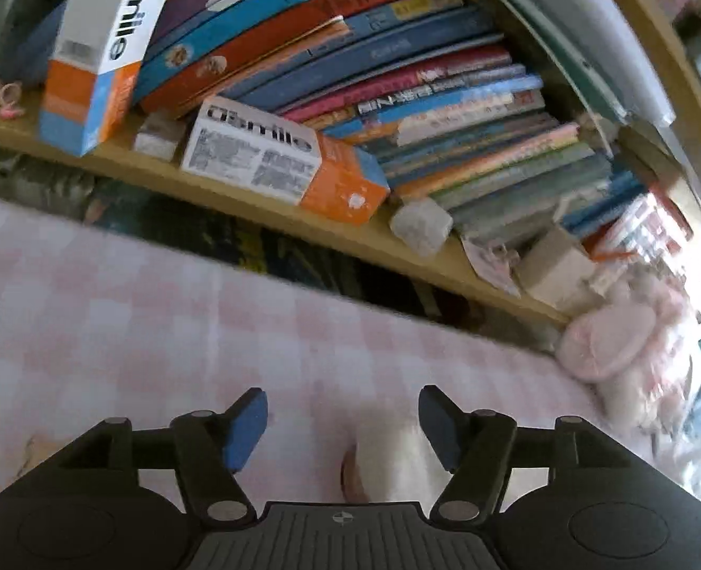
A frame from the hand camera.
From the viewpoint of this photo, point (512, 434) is 86 millimeters away.
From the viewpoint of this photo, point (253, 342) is 225 millimeters away.
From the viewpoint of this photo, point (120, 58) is 173 millimeters away.
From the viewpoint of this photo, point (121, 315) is 188 millimeters away.
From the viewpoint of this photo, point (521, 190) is 357 millimeters away.
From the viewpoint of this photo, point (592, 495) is 53 millimeters away.
